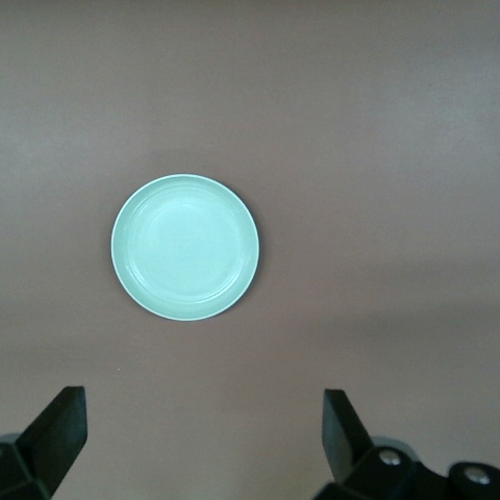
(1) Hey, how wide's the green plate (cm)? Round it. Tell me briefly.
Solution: Close to 20 cm.
